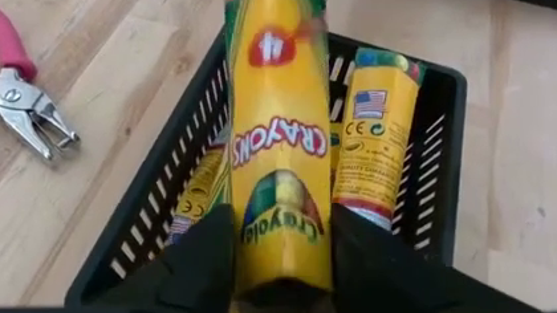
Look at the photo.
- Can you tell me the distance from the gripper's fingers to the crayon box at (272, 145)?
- 0.8 inches
